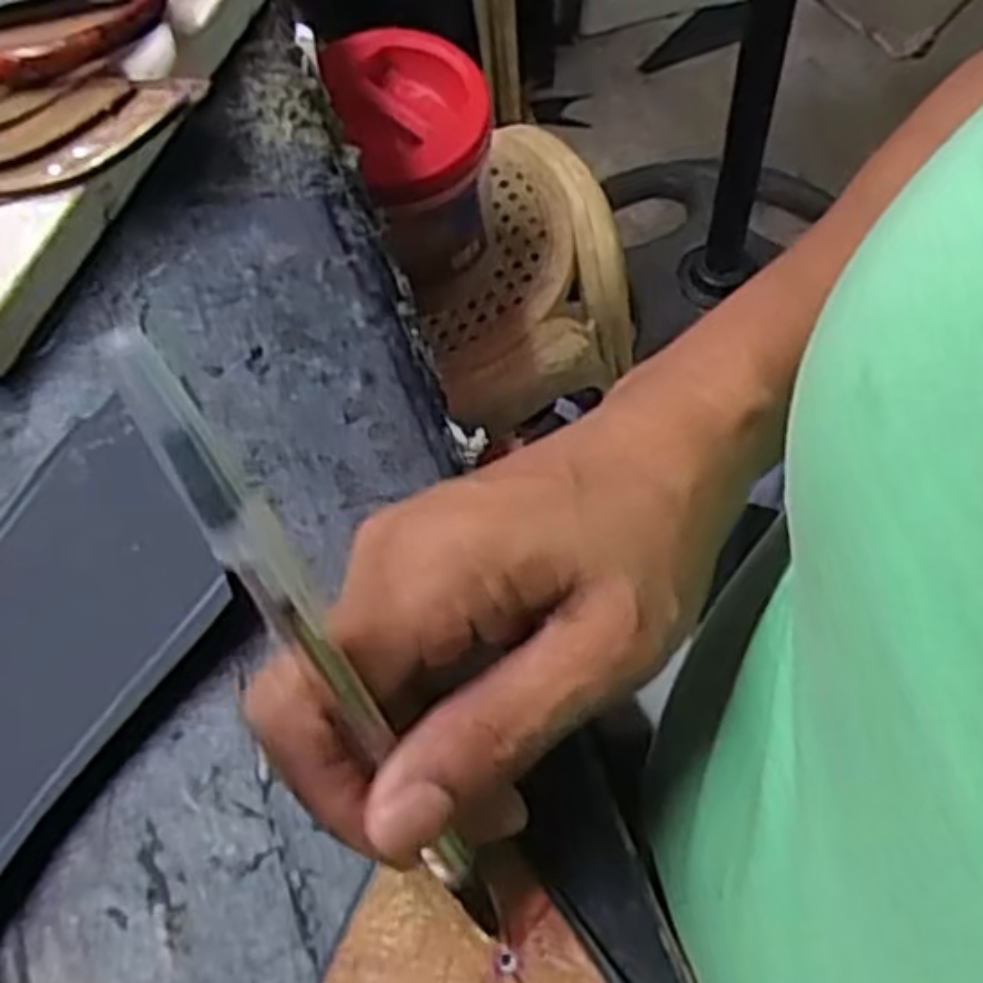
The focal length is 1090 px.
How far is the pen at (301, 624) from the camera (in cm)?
20.1
